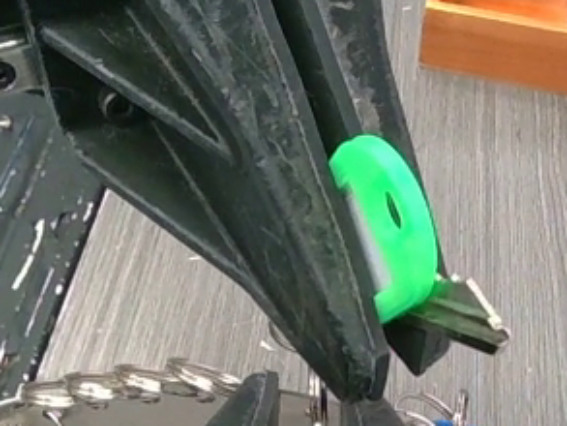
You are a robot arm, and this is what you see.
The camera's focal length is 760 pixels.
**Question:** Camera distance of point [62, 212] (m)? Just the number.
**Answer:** 0.461

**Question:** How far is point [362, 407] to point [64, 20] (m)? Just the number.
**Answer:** 0.079

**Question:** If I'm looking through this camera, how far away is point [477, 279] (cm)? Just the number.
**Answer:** 41.2

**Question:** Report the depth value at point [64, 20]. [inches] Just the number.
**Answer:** 5.1

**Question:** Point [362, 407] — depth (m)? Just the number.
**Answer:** 0.118

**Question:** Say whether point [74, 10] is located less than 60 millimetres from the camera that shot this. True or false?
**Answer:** False

